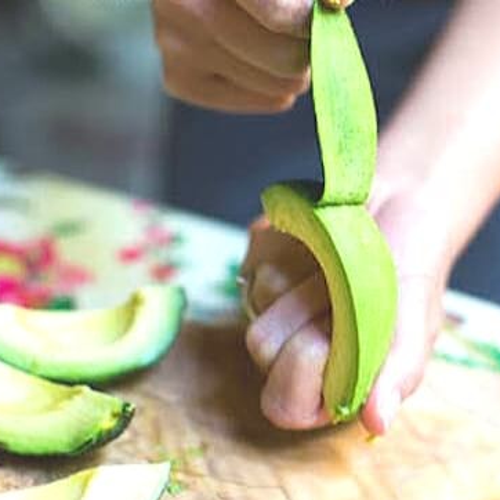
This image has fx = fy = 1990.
depth from camera for the avocado slice @ [347, 287]
Reply in plain English. It's about 80.0 cm away.
